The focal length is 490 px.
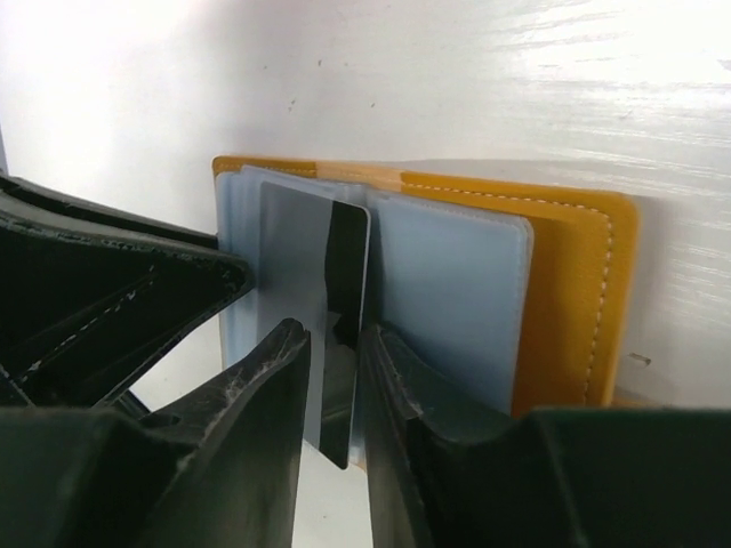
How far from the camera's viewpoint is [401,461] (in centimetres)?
7.2

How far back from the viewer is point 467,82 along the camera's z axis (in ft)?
0.395

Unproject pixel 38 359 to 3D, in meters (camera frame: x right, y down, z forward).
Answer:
(-0.092, 0.024, 0.133)

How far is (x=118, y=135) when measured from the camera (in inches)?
10.66

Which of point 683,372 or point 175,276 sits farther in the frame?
point 175,276

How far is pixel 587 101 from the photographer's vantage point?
0.103 m

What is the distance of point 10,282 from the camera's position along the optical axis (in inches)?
4.89

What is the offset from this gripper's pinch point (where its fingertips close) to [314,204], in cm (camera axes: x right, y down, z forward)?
(-0.6, -3.9, 0.0)

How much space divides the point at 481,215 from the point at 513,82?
3.1 cm

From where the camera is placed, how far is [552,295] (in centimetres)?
11.2

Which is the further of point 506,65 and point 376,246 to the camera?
point 376,246

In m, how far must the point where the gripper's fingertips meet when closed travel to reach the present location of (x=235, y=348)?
0.065

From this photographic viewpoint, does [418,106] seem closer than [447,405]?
No

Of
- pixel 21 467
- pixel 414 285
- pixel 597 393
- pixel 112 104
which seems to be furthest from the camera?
pixel 112 104

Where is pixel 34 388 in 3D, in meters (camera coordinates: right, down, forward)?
(-0.092, 0.032, 0.132)

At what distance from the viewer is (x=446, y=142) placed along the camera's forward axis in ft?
0.419

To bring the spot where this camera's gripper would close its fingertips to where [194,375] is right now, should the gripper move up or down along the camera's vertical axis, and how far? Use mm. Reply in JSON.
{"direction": "down", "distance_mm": 37}

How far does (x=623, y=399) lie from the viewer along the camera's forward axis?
0.110m

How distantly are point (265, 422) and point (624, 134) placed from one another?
0.286ft

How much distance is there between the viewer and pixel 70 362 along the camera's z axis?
14.0cm

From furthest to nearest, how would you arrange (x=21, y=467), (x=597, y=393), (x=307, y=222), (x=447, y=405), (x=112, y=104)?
(x=112, y=104) → (x=307, y=222) → (x=597, y=393) → (x=447, y=405) → (x=21, y=467)

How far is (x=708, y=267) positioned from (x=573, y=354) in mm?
31

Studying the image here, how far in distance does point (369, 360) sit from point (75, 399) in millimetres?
92

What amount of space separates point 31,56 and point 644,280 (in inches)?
16.89

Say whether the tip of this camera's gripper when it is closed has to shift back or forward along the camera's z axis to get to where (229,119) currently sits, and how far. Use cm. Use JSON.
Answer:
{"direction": "forward", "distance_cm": 4.4}

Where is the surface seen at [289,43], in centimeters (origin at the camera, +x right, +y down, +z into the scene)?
(-2.5, -7.6, 16.0)

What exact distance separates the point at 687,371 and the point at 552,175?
48 mm
